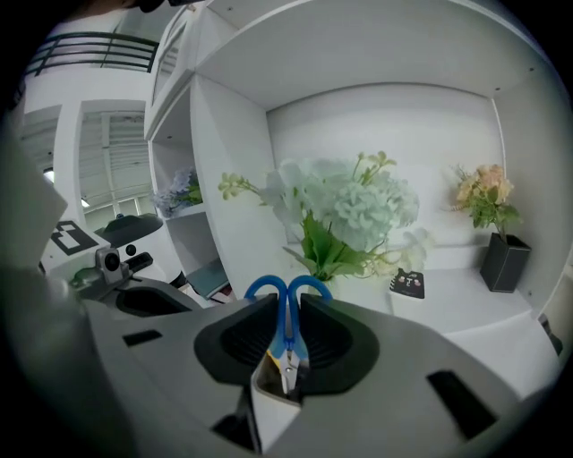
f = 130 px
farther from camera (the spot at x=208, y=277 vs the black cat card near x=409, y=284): The spot at x=208, y=277.
